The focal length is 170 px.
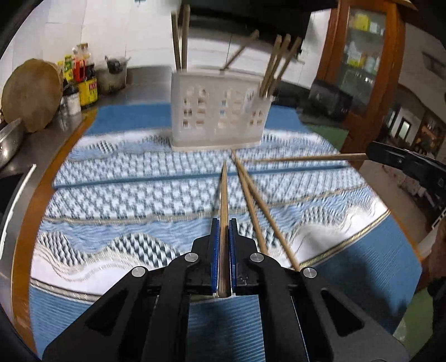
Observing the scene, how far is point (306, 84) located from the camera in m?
1.221

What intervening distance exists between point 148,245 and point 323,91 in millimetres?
1264

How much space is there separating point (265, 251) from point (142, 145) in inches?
10.89

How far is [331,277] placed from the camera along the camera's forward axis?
160mm

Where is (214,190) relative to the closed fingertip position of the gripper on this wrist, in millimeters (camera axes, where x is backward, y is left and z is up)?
(-114, 14, 20)

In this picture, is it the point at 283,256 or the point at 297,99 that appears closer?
the point at 283,256

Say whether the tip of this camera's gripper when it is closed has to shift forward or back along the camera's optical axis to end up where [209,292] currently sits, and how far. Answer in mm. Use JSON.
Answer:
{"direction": "back", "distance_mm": 65}

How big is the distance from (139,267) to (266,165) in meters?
0.279

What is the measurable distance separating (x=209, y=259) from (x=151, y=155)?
0.243 m

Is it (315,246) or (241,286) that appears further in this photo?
(315,246)

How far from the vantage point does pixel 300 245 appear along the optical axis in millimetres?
193

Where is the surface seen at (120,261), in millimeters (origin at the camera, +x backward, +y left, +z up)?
(-141, 109, -86)

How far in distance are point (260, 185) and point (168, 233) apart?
6.17 inches

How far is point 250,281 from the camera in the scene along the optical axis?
0.220 feet

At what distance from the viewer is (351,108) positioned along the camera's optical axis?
3.271 ft

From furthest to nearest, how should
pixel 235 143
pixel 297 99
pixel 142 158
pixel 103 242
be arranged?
pixel 297 99 > pixel 235 143 > pixel 142 158 > pixel 103 242

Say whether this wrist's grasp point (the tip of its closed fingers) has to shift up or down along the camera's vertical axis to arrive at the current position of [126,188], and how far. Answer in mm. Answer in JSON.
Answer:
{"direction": "up", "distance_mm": 23}

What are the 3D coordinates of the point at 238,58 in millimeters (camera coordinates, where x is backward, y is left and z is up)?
(-947, -96, 820)

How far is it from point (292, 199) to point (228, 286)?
8.03 inches

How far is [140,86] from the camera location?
807 millimetres

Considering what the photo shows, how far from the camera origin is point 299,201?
0.255 metres

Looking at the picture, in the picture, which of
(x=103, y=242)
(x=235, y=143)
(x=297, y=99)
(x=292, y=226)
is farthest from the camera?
(x=297, y=99)

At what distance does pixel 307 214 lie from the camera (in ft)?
0.779

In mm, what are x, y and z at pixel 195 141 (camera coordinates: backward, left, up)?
(-302, 53, 70)

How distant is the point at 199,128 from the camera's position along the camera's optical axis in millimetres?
287

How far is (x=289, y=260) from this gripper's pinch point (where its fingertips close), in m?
0.107

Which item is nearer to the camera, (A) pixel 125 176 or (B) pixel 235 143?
(A) pixel 125 176
